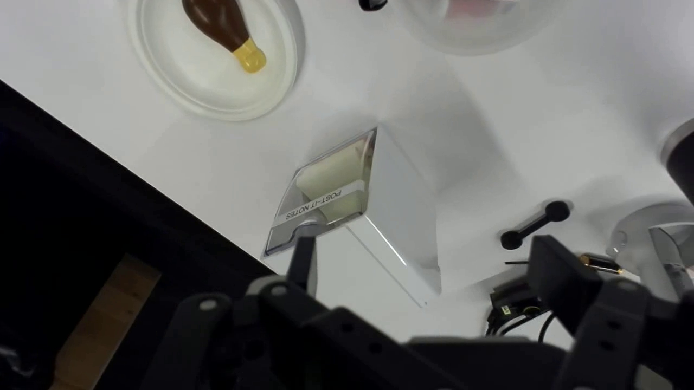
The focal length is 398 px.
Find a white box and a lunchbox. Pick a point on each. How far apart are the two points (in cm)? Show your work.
White box: at (374, 238), depth: about 31.7 cm
Lunchbox: at (473, 33), depth: about 27.5 cm
Difference in the image plane: about 16.1 cm
Depth difference = 31.7 - 27.5 = 4.2 cm
Distance = sqrt(difference in the image plane^2 + depth difference^2) = sqrt(16.1^2 + 4.2^2) = 16.6 cm
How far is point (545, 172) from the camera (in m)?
0.42
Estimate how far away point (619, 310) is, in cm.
9.7
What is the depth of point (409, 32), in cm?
34.0
